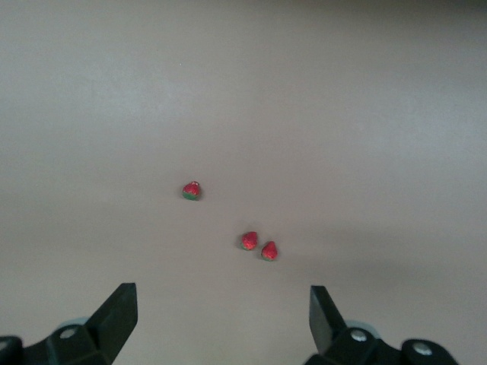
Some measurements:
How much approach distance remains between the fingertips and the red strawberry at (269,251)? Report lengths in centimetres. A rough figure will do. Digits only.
42

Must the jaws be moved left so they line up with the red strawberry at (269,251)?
nope

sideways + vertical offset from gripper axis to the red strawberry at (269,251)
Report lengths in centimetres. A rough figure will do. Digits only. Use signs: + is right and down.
(6, 12)

